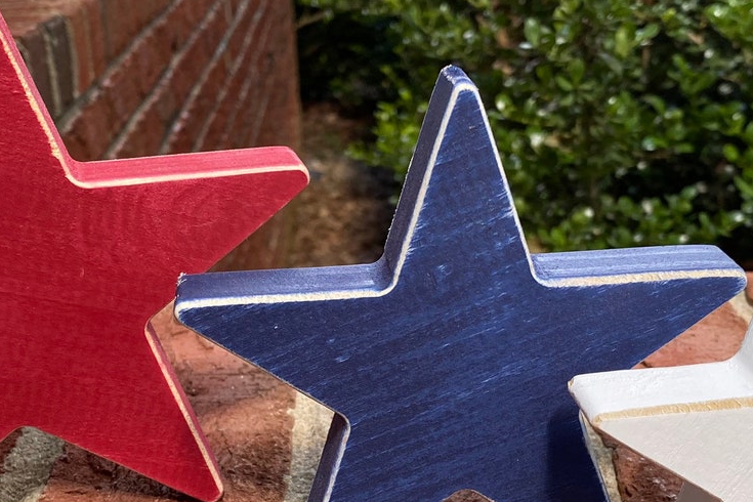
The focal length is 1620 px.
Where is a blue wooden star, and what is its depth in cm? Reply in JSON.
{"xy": [456, 351], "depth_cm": 31.0}
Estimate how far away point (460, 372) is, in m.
0.31
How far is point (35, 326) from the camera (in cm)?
32.6
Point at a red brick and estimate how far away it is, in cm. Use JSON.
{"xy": [232, 440], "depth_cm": 37.6}
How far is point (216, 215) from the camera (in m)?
0.32
